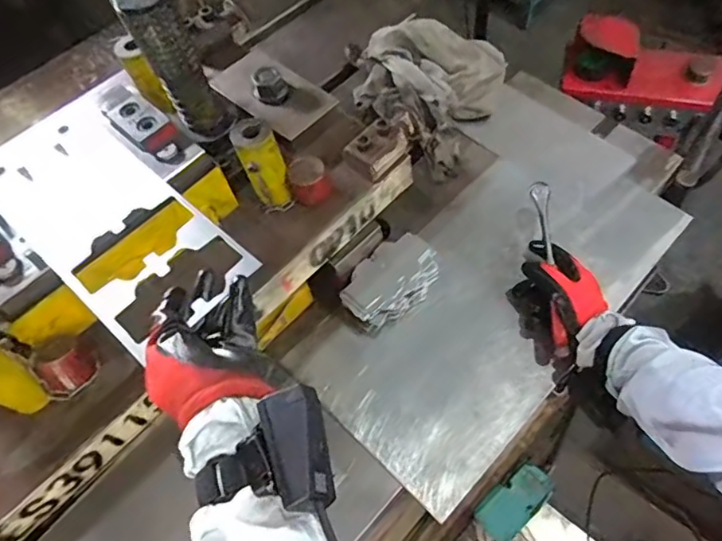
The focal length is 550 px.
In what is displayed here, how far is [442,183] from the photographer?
773mm

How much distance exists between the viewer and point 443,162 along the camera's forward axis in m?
0.78

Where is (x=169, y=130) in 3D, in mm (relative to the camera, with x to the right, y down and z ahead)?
(-187, -139, 572)

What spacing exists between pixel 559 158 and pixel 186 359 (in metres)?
0.59

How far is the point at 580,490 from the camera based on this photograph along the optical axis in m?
1.37

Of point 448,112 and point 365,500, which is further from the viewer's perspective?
point 448,112

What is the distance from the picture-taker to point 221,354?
424 mm

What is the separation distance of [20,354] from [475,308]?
1.536 feet

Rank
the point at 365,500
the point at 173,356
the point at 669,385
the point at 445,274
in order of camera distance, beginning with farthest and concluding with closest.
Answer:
1. the point at 445,274
2. the point at 365,500
3. the point at 669,385
4. the point at 173,356

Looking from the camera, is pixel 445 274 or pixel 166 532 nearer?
pixel 166 532

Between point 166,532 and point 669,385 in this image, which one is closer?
point 669,385

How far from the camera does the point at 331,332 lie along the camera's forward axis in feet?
2.25

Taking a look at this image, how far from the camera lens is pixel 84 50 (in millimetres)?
1336

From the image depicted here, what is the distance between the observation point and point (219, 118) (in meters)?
0.63

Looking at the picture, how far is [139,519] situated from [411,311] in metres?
0.35

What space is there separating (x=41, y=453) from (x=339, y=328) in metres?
0.32

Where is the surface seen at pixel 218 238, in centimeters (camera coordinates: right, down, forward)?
(-12.4, -2.8, 50.5)

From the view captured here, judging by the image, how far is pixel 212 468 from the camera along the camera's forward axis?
349 millimetres

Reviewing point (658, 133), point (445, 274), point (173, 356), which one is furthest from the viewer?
point (658, 133)

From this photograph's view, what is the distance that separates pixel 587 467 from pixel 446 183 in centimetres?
98.9

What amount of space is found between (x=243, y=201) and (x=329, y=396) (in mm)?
240

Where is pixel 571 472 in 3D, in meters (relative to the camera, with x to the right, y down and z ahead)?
(0.549, 0.528, 1.387)

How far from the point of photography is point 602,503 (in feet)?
4.34
